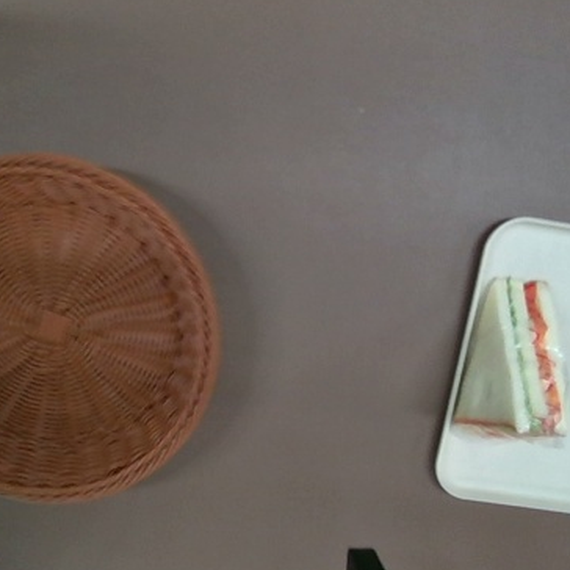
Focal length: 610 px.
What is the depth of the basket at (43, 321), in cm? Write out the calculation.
Real span ≈ 29.1 cm
Edge pixels: (43, 155), (43, 500)
Span in pixels = 500 - 155 = 345 px
Depth = focal length × real span / span in pixels = 610 × 29.1 / 345 = 51.5 cm
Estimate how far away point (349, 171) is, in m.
0.53
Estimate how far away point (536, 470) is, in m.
0.58
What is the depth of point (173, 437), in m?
0.52
